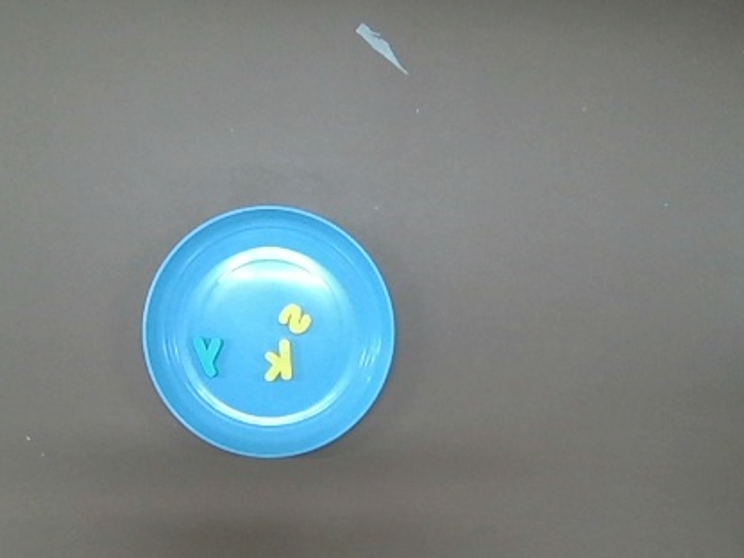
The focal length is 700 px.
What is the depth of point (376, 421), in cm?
57.3
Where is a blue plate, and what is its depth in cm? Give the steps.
Pixel: (269, 312)
Endpoints: (180, 243), (357, 420)
Size in the image = sqrt((357 - 180)^2 + (420 - 243)^2) = 250 px
True size: about 19.7 cm
Depth = focal length * true size / size in the image = 700 * 19.7 / 250 = 55.2 cm
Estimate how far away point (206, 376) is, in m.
0.56
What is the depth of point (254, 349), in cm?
56.1
